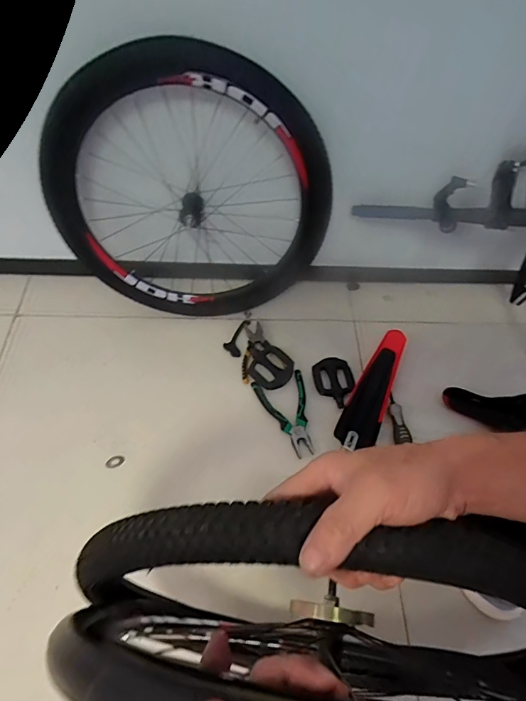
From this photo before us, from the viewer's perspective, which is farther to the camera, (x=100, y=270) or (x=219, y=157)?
(x=100, y=270)

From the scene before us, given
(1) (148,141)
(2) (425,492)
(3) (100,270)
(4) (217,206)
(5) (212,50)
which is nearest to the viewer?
(2) (425,492)

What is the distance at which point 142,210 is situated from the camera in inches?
30.94

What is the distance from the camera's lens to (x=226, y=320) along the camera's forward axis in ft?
3.192

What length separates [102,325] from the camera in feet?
3.011

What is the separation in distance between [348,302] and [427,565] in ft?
2.664

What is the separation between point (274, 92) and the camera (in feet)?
2.025

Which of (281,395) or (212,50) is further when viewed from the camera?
(281,395)

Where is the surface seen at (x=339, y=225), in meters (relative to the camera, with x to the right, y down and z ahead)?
(0.164, -0.268, 0.884)

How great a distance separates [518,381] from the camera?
94.0 centimetres

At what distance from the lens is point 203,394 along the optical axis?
886mm

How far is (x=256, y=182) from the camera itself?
2.419 ft

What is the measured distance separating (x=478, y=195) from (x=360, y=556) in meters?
0.701

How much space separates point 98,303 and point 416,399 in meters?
0.739

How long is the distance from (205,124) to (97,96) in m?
0.166

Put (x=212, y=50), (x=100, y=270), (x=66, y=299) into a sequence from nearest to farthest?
(x=212, y=50) < (x=100, y=270) < (x=66, y=299)

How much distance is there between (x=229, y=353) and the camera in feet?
3.021

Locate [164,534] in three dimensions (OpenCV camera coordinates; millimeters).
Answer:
(-74, 139, 310)

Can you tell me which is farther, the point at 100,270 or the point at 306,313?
the point at 306,313

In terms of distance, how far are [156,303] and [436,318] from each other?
68.1 centimetres

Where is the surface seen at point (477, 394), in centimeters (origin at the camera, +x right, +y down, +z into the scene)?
(45.3, 9.4, 87.0)

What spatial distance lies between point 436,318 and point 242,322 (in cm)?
48.1

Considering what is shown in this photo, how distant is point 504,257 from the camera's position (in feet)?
3.271
